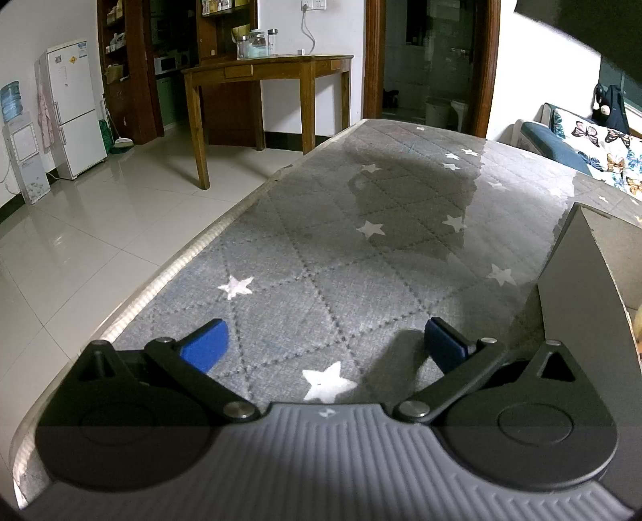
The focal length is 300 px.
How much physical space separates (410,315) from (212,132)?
2834mm

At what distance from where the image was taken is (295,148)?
232.5cm

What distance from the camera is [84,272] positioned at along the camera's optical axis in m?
1.17

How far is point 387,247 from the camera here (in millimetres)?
216

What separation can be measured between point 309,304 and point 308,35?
7.133 ft

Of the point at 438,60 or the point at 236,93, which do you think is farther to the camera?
the point at 438,60

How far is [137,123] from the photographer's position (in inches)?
103.16

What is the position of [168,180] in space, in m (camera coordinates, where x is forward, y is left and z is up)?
(1.960, 1.155, 0.517)

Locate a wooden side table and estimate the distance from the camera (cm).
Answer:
(307, 100), 127.3 cm

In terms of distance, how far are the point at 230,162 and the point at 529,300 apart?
7.553 feet

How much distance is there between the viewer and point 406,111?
3.27 metres

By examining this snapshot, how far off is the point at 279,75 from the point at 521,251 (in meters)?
1.37

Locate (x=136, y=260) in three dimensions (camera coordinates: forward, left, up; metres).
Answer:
(1.249, 0.912, -0.049)

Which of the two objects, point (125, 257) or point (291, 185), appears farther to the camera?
point (125, 257)

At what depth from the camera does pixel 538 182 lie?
33.1 cm

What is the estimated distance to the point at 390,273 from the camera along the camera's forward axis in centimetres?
19.4

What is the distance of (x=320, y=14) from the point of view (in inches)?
62.50

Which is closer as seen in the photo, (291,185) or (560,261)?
(560,261)

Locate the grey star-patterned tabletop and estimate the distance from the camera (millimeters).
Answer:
(361, 249), 215 millimeters

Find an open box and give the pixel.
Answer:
(586, 289)
